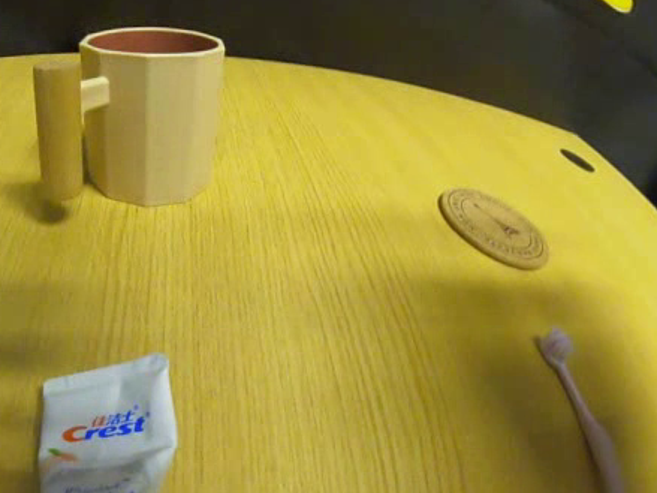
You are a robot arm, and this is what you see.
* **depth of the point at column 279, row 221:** 28 centimeters.
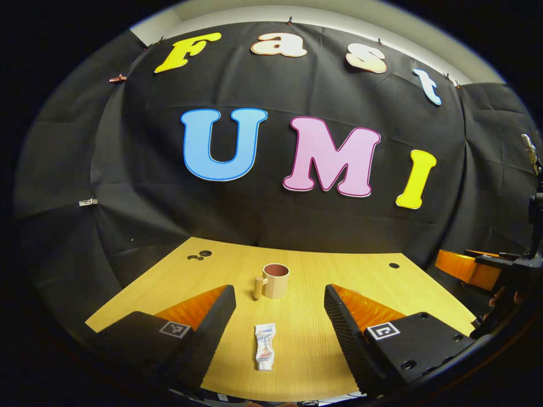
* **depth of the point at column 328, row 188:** 65 centimeters.
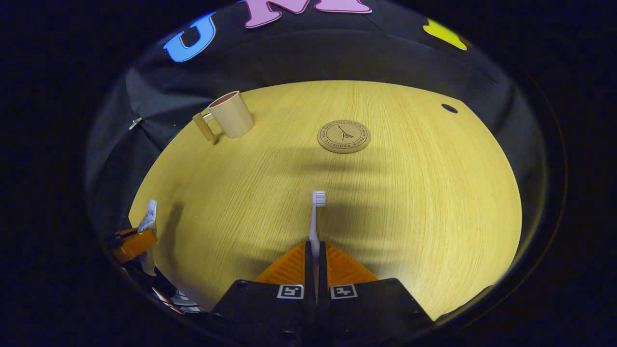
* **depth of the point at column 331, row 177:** 21 centimeters.
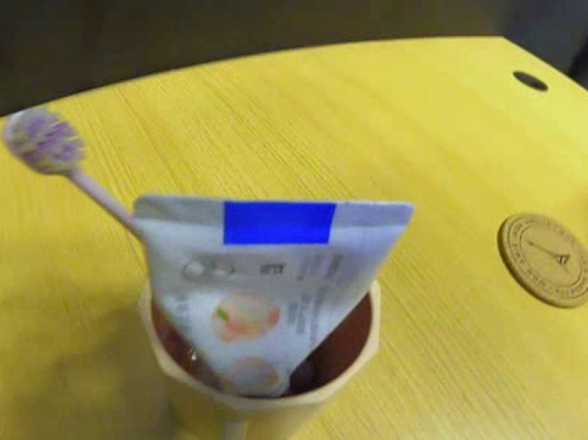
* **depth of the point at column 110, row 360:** 20 centimeters.
